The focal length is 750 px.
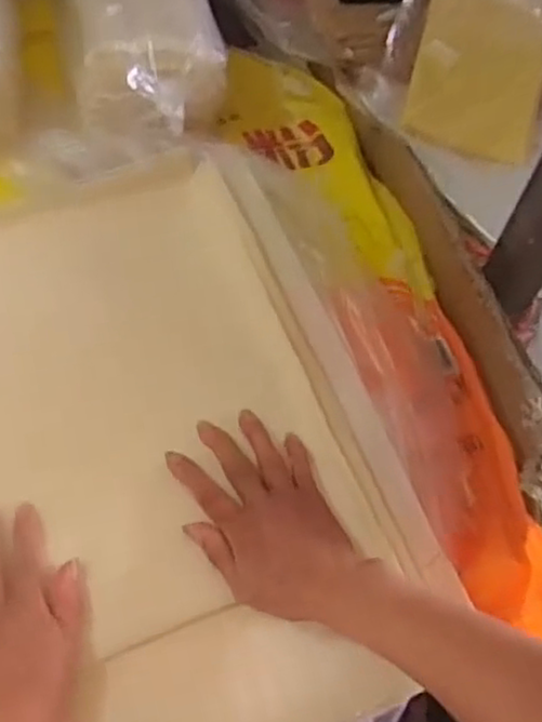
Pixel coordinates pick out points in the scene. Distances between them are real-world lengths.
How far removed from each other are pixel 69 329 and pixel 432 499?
1.045 feet

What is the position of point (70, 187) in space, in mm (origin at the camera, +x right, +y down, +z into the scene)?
(-184, -156, 679)

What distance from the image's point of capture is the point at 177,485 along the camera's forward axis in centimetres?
54.2

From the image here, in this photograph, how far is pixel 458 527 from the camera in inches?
23.23

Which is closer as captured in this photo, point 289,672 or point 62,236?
point 289,672

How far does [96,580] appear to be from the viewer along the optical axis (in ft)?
1.64

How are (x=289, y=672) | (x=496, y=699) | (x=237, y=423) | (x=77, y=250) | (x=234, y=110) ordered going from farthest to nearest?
(x=234, y=110)
(x=77, y=250)
(x=237, y=423)
(x=289, y=672)
(x=496, y=699)

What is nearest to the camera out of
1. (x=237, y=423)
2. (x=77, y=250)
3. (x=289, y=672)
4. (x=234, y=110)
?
(x=289, y=672)

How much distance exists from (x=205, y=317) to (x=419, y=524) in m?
0.24

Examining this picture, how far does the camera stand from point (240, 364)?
0.61m

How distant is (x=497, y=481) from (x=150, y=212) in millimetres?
374

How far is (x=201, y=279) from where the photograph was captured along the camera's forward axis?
2.118ft

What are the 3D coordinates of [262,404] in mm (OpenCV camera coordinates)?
(-8, 36, 591)

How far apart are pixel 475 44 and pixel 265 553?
52.3cm

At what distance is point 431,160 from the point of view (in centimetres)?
70.2

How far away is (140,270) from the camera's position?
2.125 feet

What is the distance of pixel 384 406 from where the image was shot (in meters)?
0.59

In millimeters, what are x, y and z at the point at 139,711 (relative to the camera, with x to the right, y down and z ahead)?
(-86, 229, 470)

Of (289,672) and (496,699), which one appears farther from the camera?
(289,672)

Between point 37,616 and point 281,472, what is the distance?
19.7cm

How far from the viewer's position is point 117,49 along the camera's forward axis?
0.66m

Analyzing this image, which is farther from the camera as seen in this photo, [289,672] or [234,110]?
[234,110]

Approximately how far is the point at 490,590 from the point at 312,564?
0.582 ft
